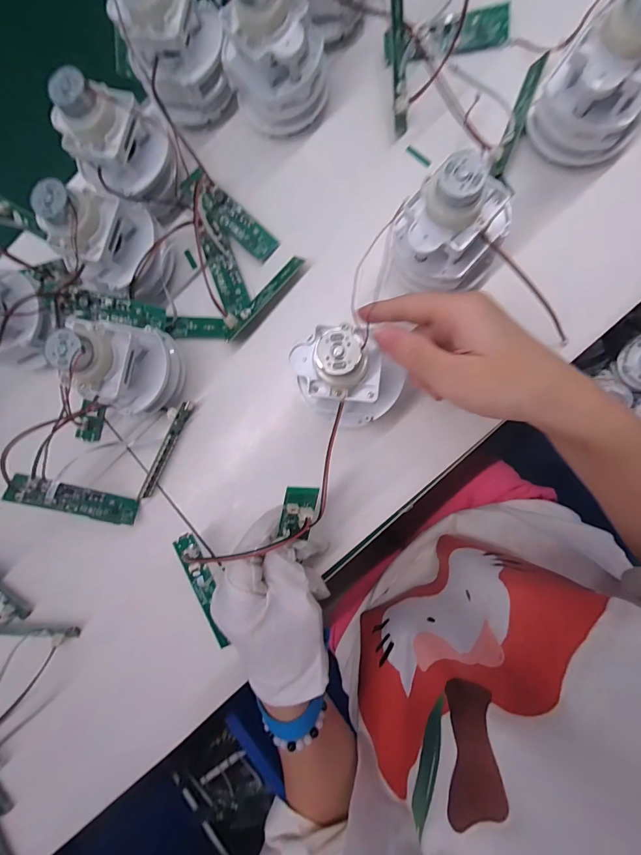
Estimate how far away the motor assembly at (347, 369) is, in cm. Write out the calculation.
Endpoints: (316, 326), (390, 409)
Actual span ≈ 6.3 cm
Span in the image = √((390 - 316)² + (409 - 326)²) = 111 px
Focal length ≈ 370 px
Distance = focal length × actual span / span in the image = 370 × 6.3 / 111 = 21.0 cm
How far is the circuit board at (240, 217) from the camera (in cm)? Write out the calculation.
Endpoints: (202, 192), (274, 252)
Actual span ≈ 7.2 cm
Span in the image = √((274 - 202)² + (252 - 192)²) = 94 px
Distance = focal length × actual span / span in the image = 370 × 7.2 / 94 = 28.3 cm
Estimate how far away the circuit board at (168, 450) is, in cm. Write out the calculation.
Endpoints: (190, 401), (141, 500)
Actual span ≈ 8.5 cm
Span in the image = √((190 - 141)² + (500 - 401)²) = 110 px
Distance = focal length × actual span / span in the image = 370 × 8.5 / 110 = 28.6 cm
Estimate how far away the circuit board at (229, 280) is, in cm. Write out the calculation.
Endpoints: (206, 231), (239, 319)
Actual span ≈ 7.3 cm
Span in the image = √((239 - 206)² + (319 - 231)²) = 94 px
Distance = focal length × actual span / span in the image = 370 × 7.3 / 94 = 28.7 cm
